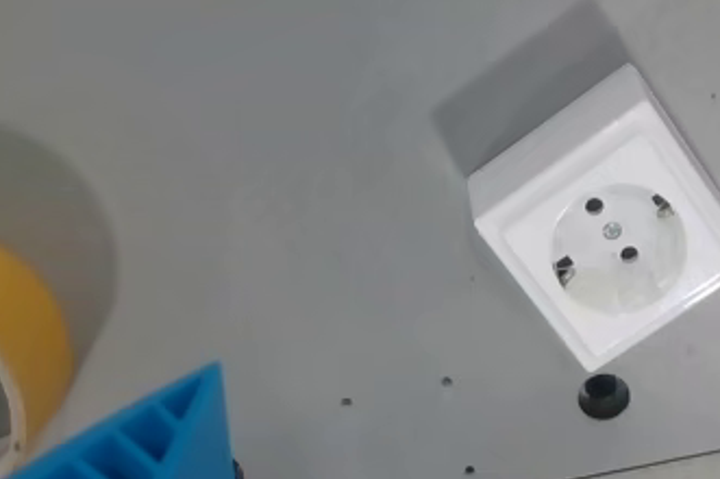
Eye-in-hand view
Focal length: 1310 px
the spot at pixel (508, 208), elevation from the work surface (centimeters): 4.8
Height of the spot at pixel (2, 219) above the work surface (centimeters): 0.0
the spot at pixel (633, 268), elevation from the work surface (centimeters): 3.7
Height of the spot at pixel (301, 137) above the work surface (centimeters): 0.0
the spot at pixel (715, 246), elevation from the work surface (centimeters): 5.0
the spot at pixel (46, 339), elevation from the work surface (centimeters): 1.7
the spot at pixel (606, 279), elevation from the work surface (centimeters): 3.9
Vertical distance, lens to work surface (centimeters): 41.2
